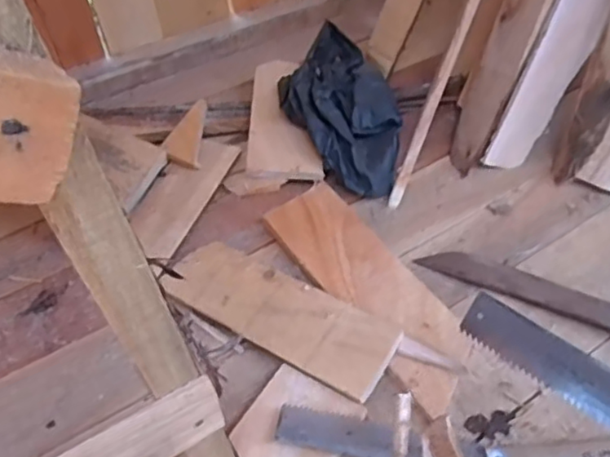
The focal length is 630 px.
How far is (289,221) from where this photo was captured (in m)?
0.737

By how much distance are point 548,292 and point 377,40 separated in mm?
424

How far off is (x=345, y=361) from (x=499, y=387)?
0.159 metres

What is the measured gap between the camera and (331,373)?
600 millimetres

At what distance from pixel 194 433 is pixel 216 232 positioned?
0.349 meters

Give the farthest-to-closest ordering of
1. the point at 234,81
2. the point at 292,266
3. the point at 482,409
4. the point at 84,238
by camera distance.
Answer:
the point at 234,81 → the point at 292,266 → the point at 482,409 → the point at 84,238

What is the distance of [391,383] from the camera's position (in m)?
0.617

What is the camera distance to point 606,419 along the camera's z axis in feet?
1.381

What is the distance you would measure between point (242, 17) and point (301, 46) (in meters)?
0.106

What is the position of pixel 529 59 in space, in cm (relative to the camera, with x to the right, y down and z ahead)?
(27.0, -20.2, 75.7)

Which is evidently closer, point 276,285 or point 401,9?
point 276,285

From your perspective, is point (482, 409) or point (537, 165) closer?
point (482, 409)

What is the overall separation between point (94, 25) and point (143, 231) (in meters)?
0.335

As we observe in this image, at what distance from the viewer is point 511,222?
773 millimetres

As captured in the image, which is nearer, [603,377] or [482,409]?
[603,377]

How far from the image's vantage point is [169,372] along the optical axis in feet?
1.269

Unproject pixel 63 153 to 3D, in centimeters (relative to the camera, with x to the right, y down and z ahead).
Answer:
(-8.9, -2.8, 23.2)

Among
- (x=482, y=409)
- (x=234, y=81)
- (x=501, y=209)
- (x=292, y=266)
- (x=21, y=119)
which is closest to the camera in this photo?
(x=21, y=119)

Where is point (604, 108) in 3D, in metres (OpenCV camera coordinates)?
(0.358, -0.143, 0.752)

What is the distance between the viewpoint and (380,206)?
77.6 cm

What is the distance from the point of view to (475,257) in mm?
745

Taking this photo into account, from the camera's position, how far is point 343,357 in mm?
607

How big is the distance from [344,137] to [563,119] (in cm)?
29.8
